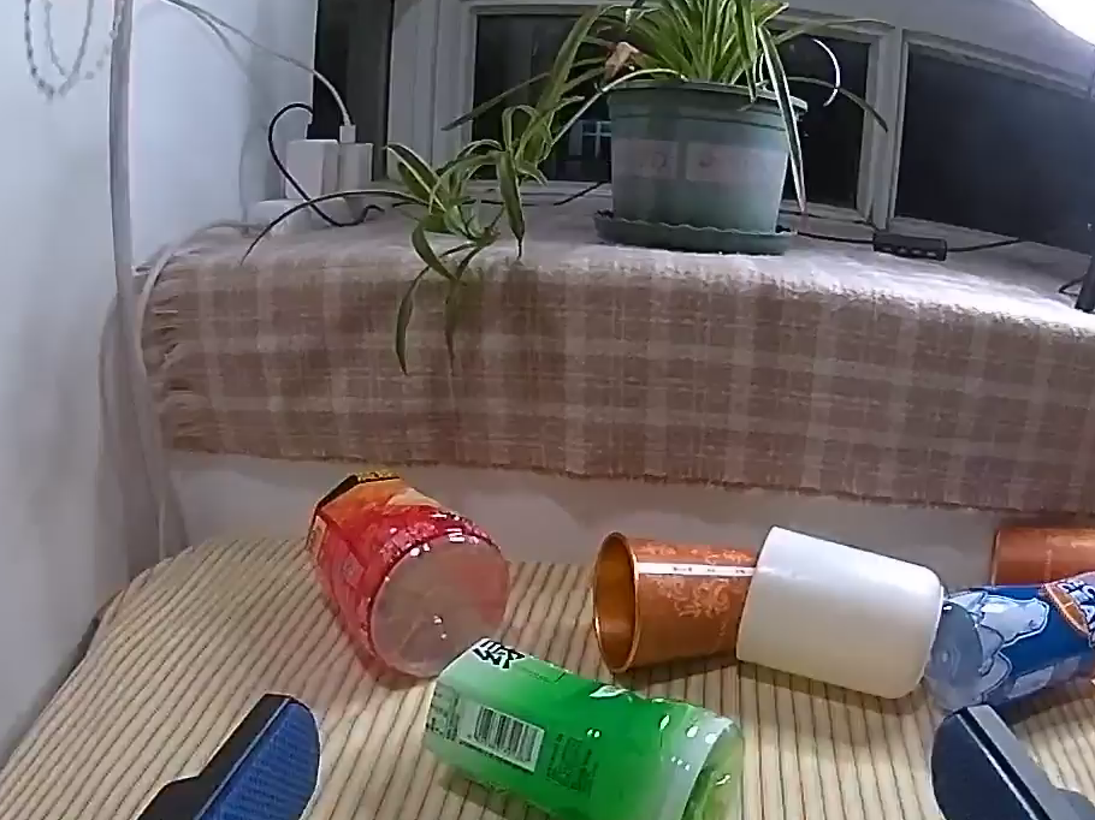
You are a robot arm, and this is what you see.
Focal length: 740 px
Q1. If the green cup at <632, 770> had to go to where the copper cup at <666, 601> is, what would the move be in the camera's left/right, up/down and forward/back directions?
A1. 1.8cm right, 4.5cm up, 10.6cm forward

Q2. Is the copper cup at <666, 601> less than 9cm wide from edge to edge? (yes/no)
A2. yes

